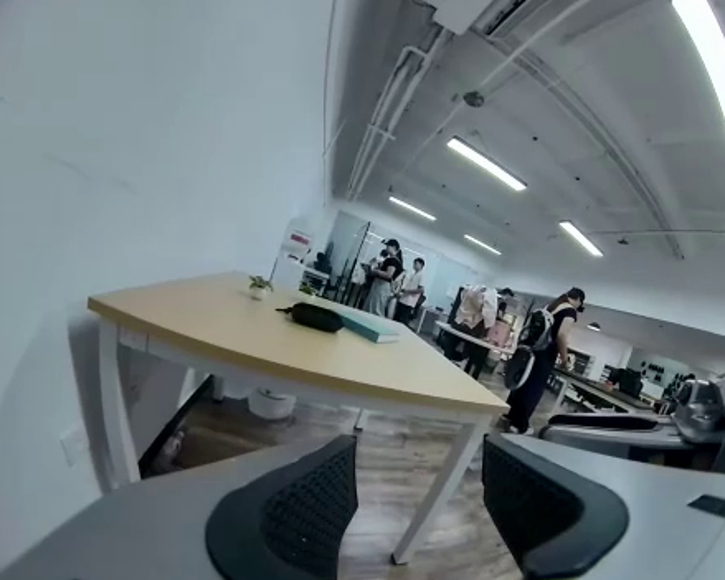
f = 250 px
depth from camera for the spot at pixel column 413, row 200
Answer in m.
roughly 5.69 metres
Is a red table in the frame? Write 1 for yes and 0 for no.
0
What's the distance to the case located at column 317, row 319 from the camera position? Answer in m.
roughly 0.76 metres
